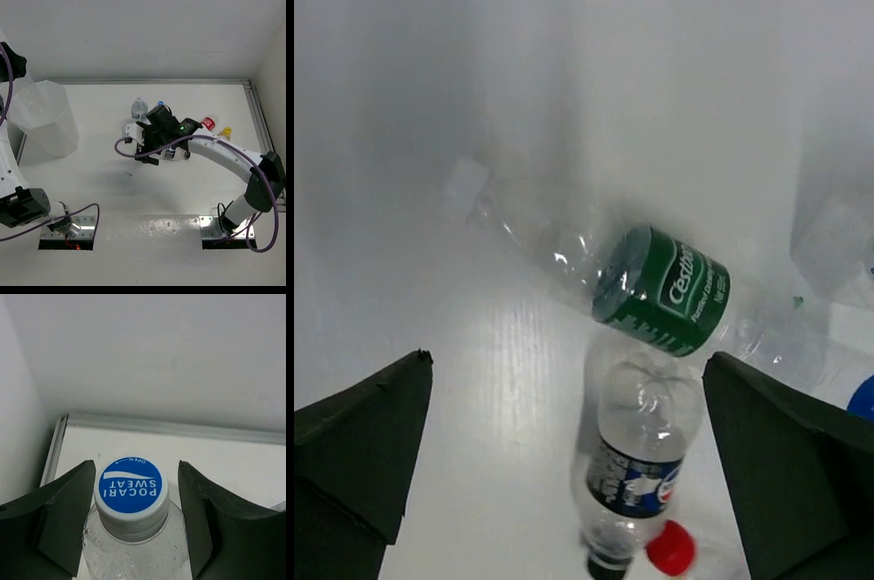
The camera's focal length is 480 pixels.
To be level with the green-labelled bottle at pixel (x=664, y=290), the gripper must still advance nine centimetres.
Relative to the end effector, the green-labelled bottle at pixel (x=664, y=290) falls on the right.
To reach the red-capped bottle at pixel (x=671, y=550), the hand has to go right.
